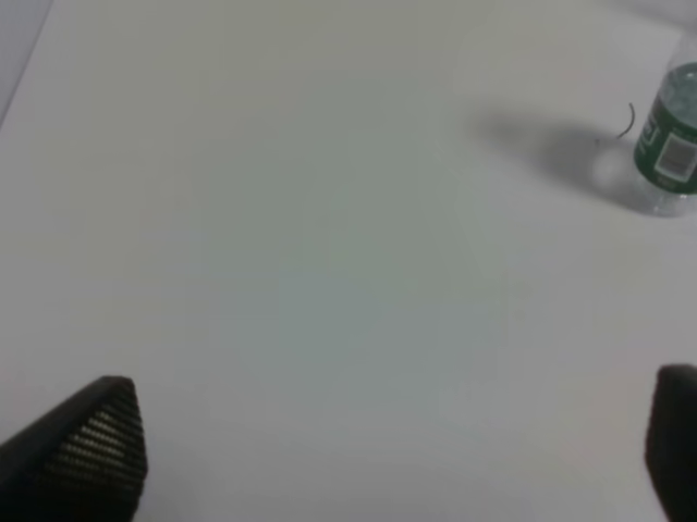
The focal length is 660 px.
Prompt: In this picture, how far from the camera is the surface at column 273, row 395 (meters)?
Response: roughly 0.374 m

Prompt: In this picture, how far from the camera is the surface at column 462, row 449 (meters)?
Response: roughly 0.347 m

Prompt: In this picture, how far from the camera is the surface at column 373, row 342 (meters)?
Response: roughly 0.393 m

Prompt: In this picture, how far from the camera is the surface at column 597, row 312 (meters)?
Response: roughly 0.396 m

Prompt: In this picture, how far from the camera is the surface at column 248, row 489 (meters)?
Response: roughly 0.340 m

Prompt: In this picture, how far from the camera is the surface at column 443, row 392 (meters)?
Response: roughly 0.369 m

